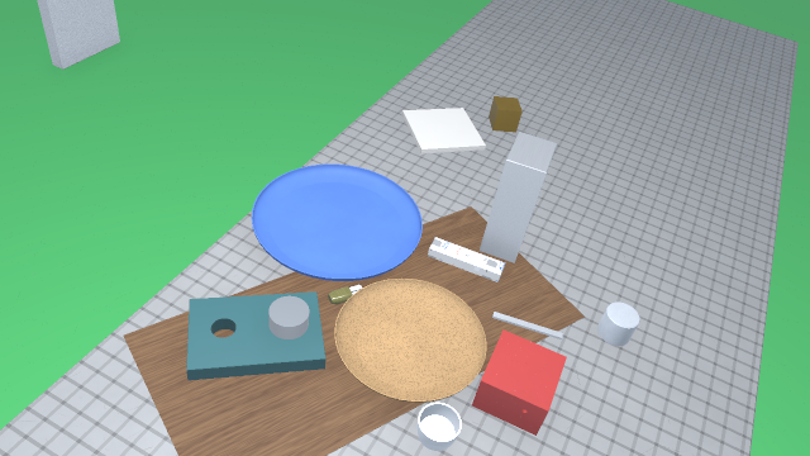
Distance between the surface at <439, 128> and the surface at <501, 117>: 10.5 centimeters
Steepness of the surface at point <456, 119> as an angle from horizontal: 0°
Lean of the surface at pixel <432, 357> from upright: 90°
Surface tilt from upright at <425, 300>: 61°
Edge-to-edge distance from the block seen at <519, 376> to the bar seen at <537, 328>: 5.4 centimeters
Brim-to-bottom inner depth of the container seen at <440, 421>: 1.7 centimeters
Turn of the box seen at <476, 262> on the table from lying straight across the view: 22°
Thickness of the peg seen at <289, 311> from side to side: 4.3 centimeters
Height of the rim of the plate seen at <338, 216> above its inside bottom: 1.5 centimeters
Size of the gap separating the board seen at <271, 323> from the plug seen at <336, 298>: 1.5 centimeters
